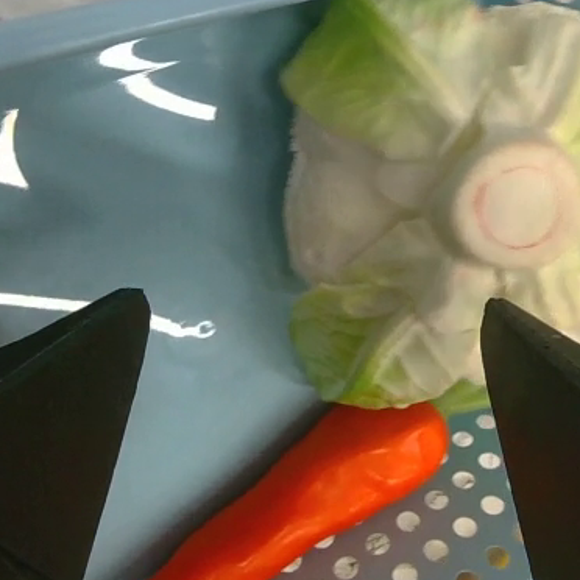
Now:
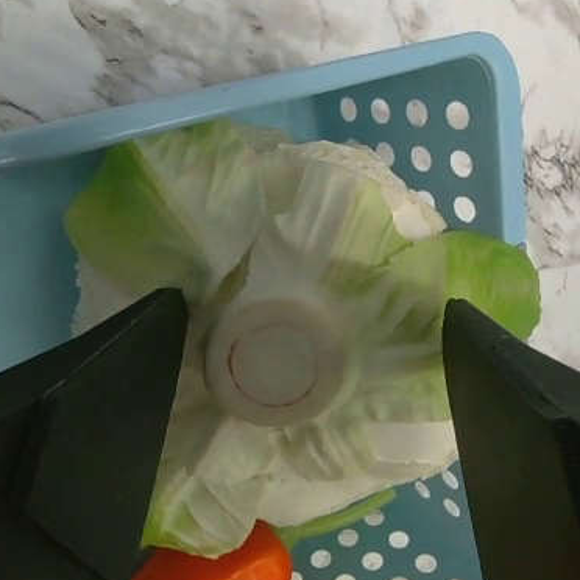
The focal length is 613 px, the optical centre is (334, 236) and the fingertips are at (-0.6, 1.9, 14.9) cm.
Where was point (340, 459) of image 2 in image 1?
[555, 310]
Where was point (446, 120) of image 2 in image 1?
out of view
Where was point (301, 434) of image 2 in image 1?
[523, 282]
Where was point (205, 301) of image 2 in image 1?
[440, 151]
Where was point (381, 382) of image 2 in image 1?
out of view
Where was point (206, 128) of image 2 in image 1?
out of view
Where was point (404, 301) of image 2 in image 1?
out of view
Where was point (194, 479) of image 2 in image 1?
[413, 330]
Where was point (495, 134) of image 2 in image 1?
out of view
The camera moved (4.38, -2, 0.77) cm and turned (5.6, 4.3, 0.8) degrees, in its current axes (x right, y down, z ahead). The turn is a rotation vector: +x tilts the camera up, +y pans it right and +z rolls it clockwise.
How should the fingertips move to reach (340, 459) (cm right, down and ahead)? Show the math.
Match in image 1: (555, 310)
Lens distortion: small
Without the rotation = (555, 310) rotated by (-5.6, -4.3, -0.8) degrees = (509, 366)
Shift in x = 509 - 340 = 169 px
Pixels from centre = 509 - 334 = 175 px
Depth = (focal length * move right - pixels from centre * move ahead) / shift = (613 * 4.38 - 175 * 0.77) / 169 = (2684.94 - 134.75) / 169 = 2550.19 / 169 = 15.1 cm
Right of the camera = (x - centre x) * depth / focal length = (340 - 334) * 15.1 / 613 = 0.1 cm
Down from the camera = (y - centre y) * depth / focal length = (459 - 236) * 15.1 / 613 = 5.5 cm
Offset = (right, down, depth) - fingertips = (0.1, 5.5, 15.1) - (-0.6, 1.9, 14.9) = (0.7, 3.6, 0.2) cm
Would the fingertips close on that exact spot? no
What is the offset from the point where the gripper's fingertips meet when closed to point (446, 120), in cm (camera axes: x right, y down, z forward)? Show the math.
Match in image 1: out of view, so can't triangulate
Depth ≈ 18.4 cm
Right of the camera = (x - centre x) * depth / focal length = (446 - 334) * 18.4 / 613 = 3.4 cm
Down from the camera = (y - centre y) * depth / focal length = (120 - 236) * 18.4 / 613 = -3.5 cm
Offset = (right, down, depth) - fingertips = (3.4, -3.5, 18.4) - (-0.6, 1.9, 14.9) = (4.0, -5.4, 3.5) cm
Would the fingertips close on that exact spot? no
